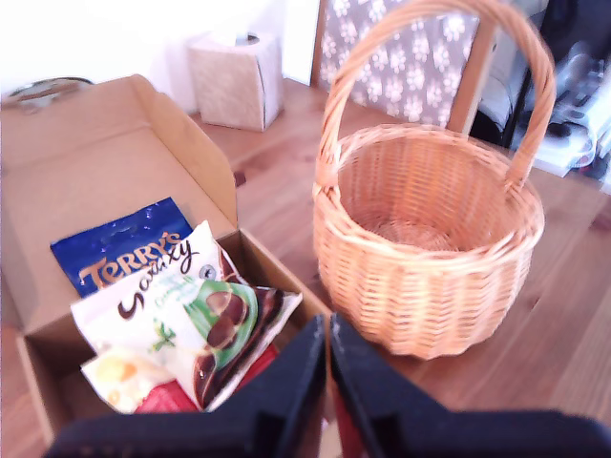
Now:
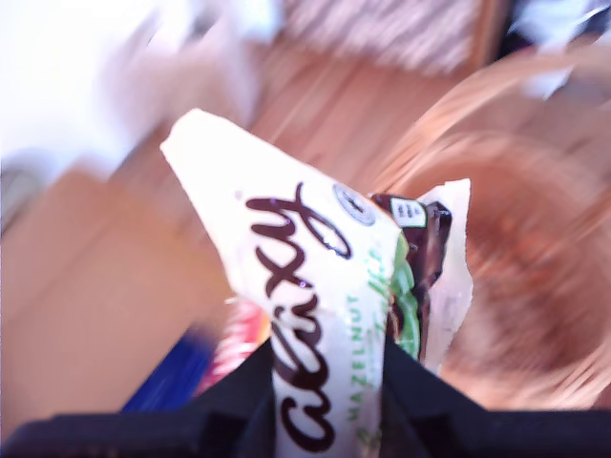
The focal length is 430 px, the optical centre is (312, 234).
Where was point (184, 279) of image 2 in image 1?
[164, 181]
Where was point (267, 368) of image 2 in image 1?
on the gripper
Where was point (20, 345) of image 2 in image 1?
[6, 191]
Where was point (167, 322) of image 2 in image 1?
[137, 205]
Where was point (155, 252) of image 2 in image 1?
[148, 159]
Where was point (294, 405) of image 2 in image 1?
moved
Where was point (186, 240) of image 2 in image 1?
[177, 158]
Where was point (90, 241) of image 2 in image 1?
[98, 140]
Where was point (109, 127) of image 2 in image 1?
hidden
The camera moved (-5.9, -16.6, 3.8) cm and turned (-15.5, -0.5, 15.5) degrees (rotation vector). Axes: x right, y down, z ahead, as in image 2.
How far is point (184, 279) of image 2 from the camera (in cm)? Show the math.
Match in image 1: (164, 181)
Lens distortion: small
Corrected for the turn = (164, 181) rotated by (15.5, 0.5, -15.5) degrees = (134, 103)
Disparity in y = 103 - 279 = -176 px
Pixels from centre = 103 - 234 = -131 px
Depth = (focal length · move down - pixels from centre · move ahead) / disparity = (430 · (-16.6) - (-131) · 3.8) / (-176) = (-7138 - (-497.8)) / (-176) = -6640.2 / (-176) = 37.7 cm
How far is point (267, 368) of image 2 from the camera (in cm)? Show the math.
Match in image 1: it moves with the camera, so can't triangulate
Estimated depth ≈ 9.6 cm
